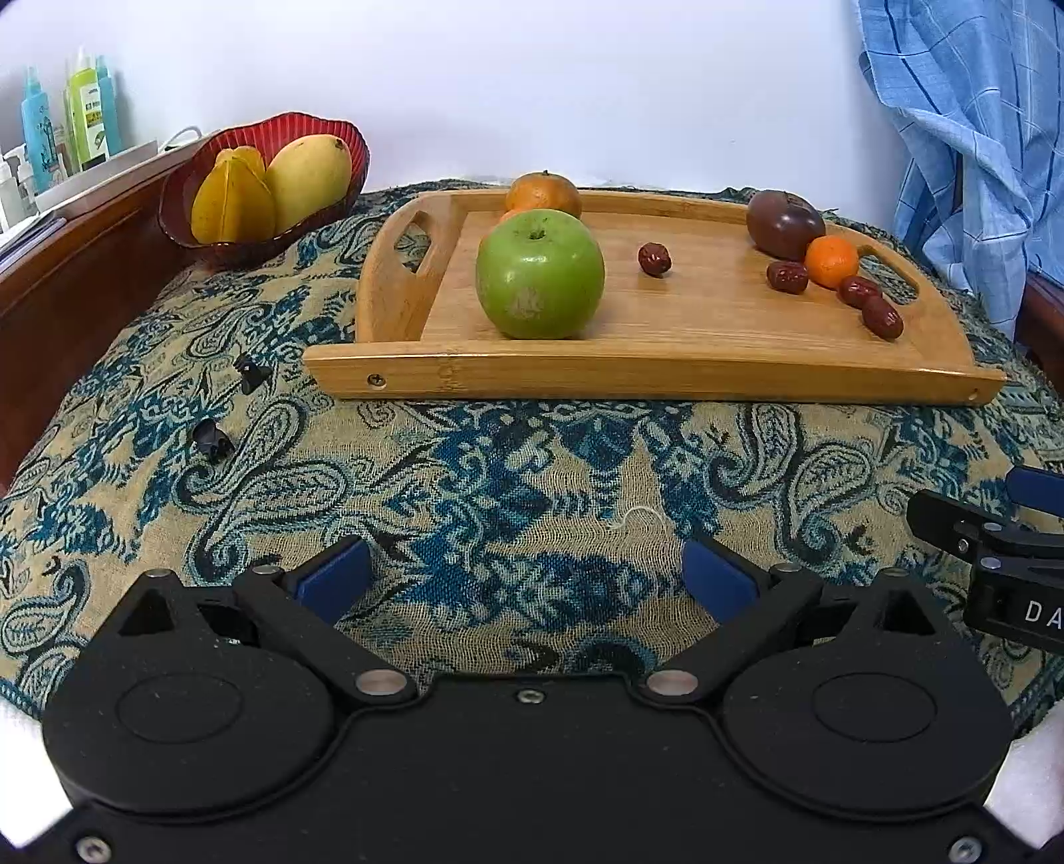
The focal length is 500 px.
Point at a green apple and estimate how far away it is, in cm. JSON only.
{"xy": [540, 273], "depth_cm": 19.4}
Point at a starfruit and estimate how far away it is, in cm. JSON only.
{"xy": [233, 203], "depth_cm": 31.5}
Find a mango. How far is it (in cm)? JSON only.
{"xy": [308, 180], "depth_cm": 34.7}
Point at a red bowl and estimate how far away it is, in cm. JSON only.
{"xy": [266, 133], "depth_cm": 43.1}
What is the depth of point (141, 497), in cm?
17.0
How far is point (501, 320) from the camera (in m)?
0.210
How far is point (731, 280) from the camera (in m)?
0.291
